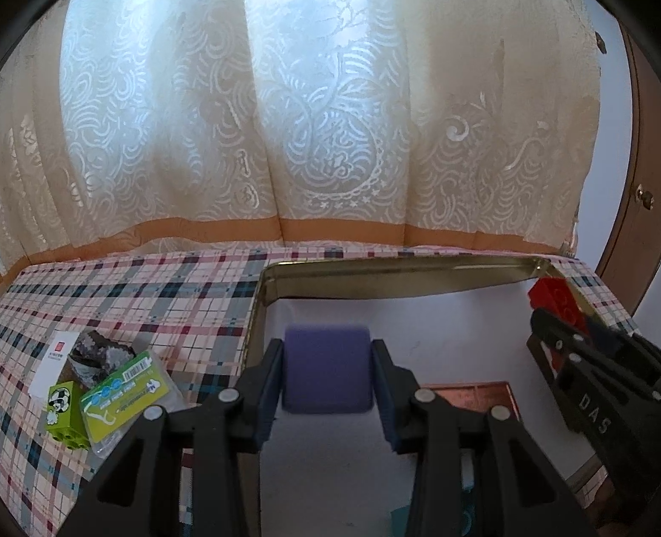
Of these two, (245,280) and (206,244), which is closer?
(245,280)

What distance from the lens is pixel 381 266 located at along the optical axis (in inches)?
7.99

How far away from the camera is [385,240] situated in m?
0.308

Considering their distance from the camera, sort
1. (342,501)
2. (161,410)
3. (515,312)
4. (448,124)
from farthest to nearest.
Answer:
(448,124), (515,312), (342,501), (161,410)

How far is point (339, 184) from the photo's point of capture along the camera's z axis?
0.868ft

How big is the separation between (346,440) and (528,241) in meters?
0.368

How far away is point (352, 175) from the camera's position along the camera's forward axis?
25.6cm

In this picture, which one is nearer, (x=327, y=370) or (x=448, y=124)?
(x=327, y=370)

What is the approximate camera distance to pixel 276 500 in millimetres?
89

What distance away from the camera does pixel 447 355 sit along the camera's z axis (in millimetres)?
170

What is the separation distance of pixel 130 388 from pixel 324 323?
0.146 metres

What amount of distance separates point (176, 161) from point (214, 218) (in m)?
0.086

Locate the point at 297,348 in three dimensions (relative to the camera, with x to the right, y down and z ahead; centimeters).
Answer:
(-1.4, 3.5, 10.8)

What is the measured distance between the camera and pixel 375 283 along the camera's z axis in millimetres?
207

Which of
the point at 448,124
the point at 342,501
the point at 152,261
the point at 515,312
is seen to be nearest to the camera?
the point at 342,501

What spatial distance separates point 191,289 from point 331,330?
0.185 metres

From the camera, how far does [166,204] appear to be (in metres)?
0.283

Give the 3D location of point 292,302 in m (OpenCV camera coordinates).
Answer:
(-0.029, 0.026, 0.199)

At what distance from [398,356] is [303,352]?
90mm

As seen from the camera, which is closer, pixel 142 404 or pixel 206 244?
pixel 142 404

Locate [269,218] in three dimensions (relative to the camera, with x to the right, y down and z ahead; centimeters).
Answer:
(-7.0, -5.8, 28.8)

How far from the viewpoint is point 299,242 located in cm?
30.7

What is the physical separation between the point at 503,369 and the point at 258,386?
178mm
